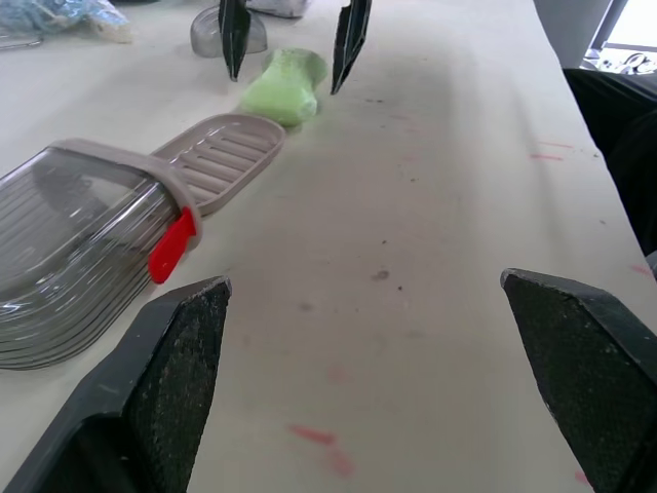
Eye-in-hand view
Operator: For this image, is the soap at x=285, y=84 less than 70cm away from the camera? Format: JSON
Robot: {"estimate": true}
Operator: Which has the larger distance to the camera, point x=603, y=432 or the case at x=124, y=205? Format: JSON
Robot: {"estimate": "case at x=124, y=205"}
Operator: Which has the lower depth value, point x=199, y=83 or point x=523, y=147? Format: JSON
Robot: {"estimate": "point x=523, y=147"}
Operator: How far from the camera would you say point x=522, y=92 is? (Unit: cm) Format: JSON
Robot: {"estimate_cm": 34.7}
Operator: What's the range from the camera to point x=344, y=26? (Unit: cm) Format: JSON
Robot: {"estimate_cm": 24.7}
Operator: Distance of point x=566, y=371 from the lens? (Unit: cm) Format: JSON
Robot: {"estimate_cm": 7.7}
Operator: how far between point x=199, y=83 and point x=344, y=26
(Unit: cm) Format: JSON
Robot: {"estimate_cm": 15.2}
